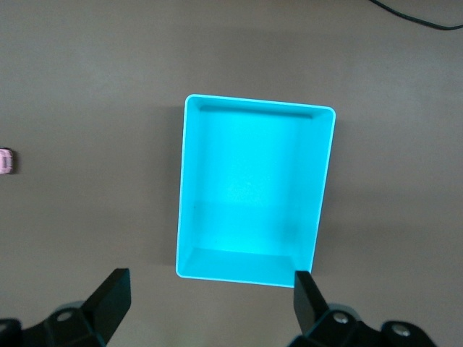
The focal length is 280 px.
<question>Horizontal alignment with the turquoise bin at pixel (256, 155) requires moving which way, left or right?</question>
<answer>right</answer>
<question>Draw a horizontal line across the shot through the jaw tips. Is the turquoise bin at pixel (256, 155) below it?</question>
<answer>no</answer>
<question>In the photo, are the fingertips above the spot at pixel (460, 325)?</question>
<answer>yes</answer>
